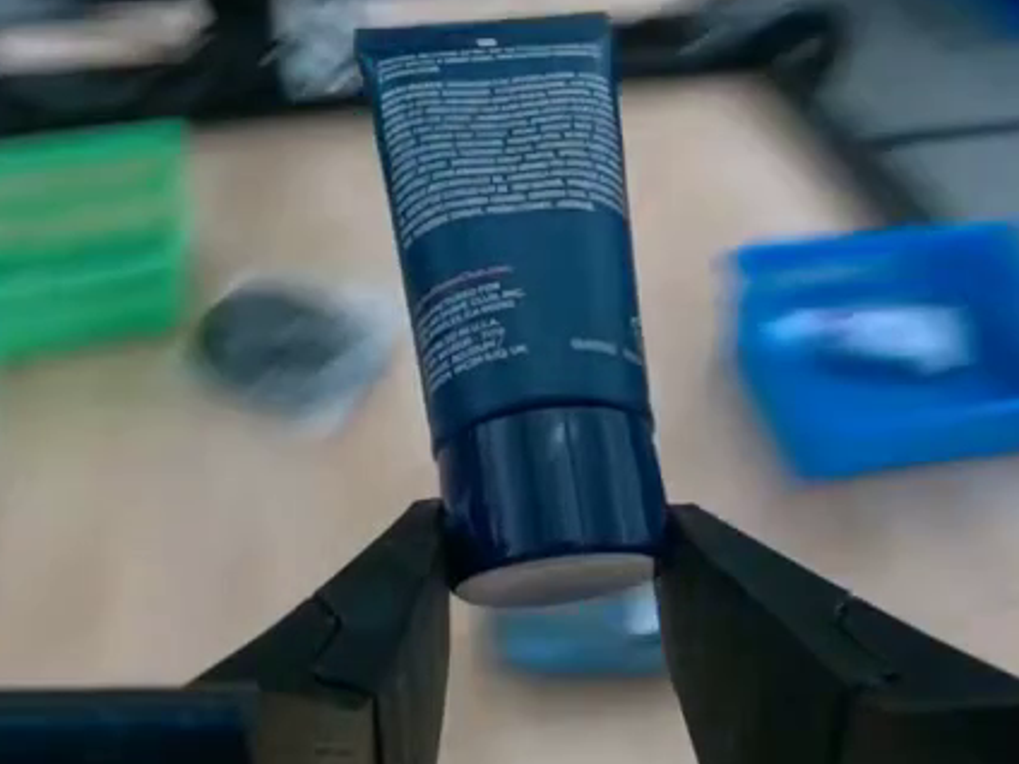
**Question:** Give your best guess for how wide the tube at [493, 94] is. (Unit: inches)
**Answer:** 1.2in

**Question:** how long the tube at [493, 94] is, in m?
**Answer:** 0.080m

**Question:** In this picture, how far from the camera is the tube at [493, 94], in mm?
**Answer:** 106mm

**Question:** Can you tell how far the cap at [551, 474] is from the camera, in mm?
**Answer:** 91mm

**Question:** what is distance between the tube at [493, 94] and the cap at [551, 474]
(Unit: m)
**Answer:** 0.053m

